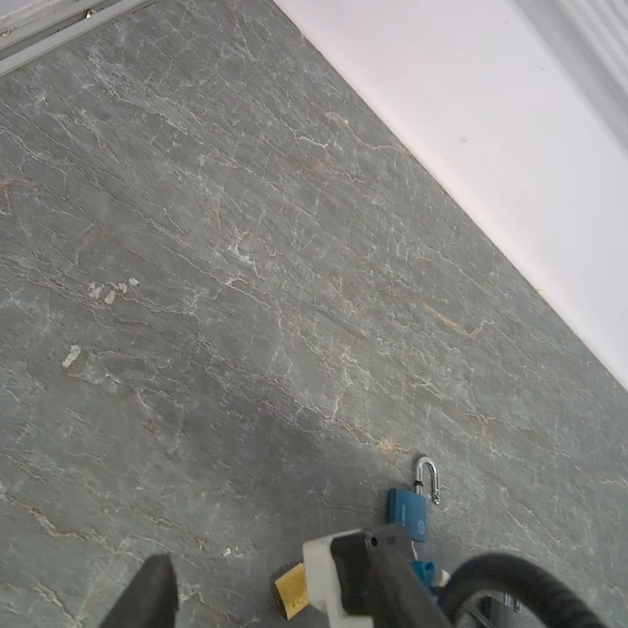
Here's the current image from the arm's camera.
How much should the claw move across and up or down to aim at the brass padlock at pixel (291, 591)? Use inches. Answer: 1 right and 7 down
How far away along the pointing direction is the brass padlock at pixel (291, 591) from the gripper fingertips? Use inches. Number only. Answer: 5
